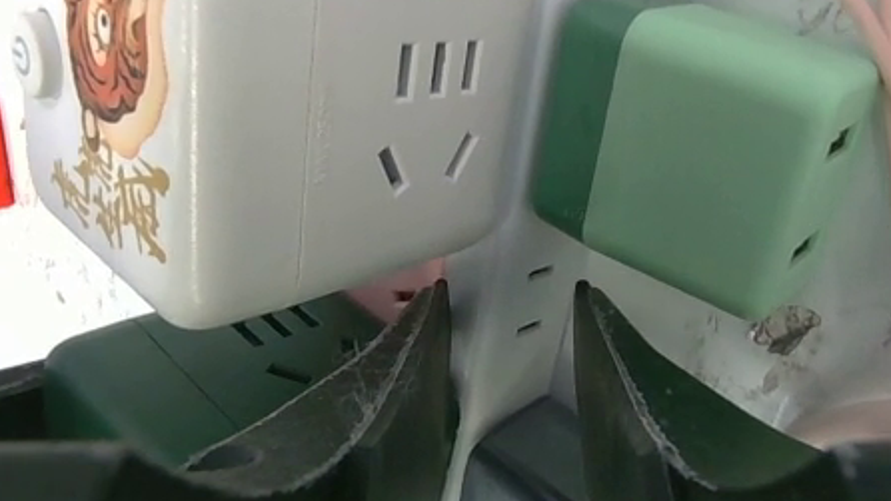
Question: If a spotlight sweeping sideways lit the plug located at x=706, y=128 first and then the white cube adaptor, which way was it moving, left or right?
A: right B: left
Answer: B

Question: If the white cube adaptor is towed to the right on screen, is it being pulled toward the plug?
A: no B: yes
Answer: B

